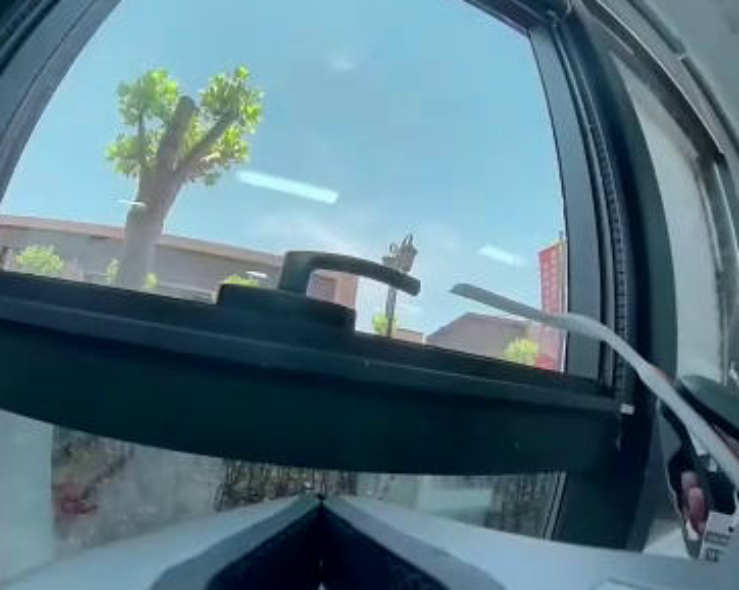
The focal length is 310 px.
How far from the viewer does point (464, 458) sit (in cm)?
23.5

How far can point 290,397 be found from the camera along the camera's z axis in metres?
0.19

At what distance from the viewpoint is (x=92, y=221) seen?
0.21 meters

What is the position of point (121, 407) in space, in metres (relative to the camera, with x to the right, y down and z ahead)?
(-0.159, 0.069, 0.151)

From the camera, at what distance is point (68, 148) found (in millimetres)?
210

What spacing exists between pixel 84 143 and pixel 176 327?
234 mm

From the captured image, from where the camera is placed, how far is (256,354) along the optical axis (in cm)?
18.9

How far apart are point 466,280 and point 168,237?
0.29 meters

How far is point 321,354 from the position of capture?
206 millimetres

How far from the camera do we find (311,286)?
9.91 inches

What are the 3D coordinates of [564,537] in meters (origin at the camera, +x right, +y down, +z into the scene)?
(0.282, 0.315, 0.316)

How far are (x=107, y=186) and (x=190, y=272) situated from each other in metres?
0.12

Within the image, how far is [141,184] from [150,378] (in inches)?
7.31

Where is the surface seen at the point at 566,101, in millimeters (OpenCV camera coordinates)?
(337, -334, 459)

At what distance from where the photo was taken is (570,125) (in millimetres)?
448

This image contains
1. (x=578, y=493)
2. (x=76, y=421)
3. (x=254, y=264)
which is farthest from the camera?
(x=578, y=493)

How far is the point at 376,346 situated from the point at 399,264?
0.319 ft

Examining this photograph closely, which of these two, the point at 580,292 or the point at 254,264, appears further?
the point at 580,292

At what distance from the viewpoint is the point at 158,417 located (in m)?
0.16

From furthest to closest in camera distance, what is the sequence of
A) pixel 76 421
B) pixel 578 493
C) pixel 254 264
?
pixel 578 493
pixel 254 264
pixel 76 421

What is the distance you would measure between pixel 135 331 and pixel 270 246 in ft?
0.43

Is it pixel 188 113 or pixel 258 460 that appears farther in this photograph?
pixel 188 113

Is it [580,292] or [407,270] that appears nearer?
[407,270]
